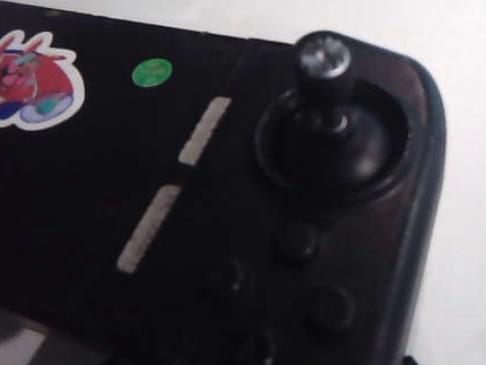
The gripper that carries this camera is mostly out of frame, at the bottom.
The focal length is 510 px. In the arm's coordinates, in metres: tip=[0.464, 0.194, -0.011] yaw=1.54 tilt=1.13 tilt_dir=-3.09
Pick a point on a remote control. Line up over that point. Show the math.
Remote control: pixel (205, 203)
Where the gripper would land: (260, 362)
Offset right in the image ≈ -0.009 m
Offset up in the image ≈ 0.026 m
Image right, in the arm's axes = (cos(yaw), sin(yaw)) = (cos(1.54), sin(1.54)) = (0.031, 1.000)
Image up, in the arm's axes = (-sin(yaw), cos(yaw)) = (-1.000, 0.031)
Move = offset right × image right + offset up × image up = -0.009 × (0.031, 1.000) + 0.026 × (-1.000, 0.031) = (-0.026, -0.008) m
Target = tip + move = (0.464, 0.194) + (-0.026, -0.008) = (0.438, 0.186) m
Distance to move = √((-0.026)² + (-0.008)²) = 0.027 m
Lined up to begin with (within 0.02 m)? 0.027 ≥ 0.02, so no
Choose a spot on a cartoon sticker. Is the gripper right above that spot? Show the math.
Cartoon sticker: pixel (11, 81)
Where the gripper would land: (260, 362)
Offset right in the image ≈ -0.063 m
Offset up in the image ≈ 0.063 m
Image right, in the arm's axes = (cos(yaw), sin(yaw)) = (cos(1.54), sin(1.54)) = (0.031, 1.000)
Image up, in the arm's axes = (-sin(yaw), cos(yaw)) = (-1.000, 0.031)
Move = offset right × image right + offset up × image up = -0.063 × (0.031, 1.000) + 0.063 × (-1.000, 0.031) = (-0.065, -0.061) m
Target = tip + move = (0.464, 0.194) + (-0.065, -0.061) = (0.399, 0.133) m
Distance to move = √((-0.065)² + (-0.061)²) = 0.089 m
Lined up (within 0.02 m)? 0.089 ≥ 0.02, so no
